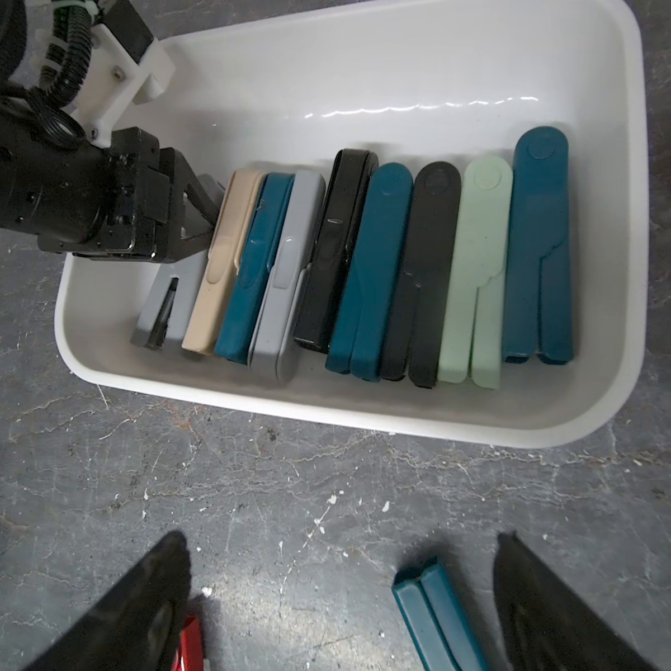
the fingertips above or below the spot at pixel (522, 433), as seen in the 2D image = below
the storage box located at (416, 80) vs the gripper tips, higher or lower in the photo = higher
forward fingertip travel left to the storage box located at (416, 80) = 257 millimetres
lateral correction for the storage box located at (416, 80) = right
